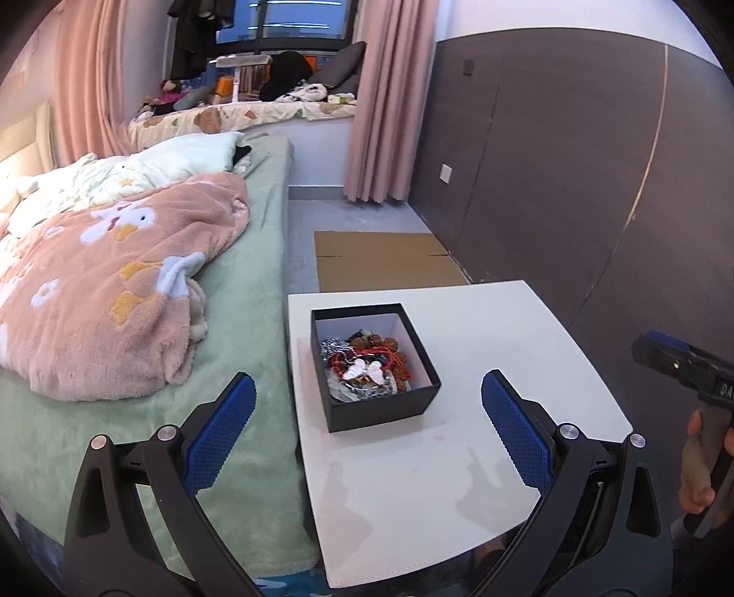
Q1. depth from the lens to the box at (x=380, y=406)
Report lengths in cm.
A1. Roughly 23.9 centimetres.

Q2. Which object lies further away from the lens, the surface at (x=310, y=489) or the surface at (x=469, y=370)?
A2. The surface at (x=469, y=370).

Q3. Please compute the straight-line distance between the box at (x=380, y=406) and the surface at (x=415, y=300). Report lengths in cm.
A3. Roughly 22.1 centimetres.

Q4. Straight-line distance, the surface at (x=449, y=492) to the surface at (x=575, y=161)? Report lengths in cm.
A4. Roughly 93.7 centimetres.

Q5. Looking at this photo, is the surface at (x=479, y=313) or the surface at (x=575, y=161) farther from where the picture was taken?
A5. The surface at (x=575, y=161).

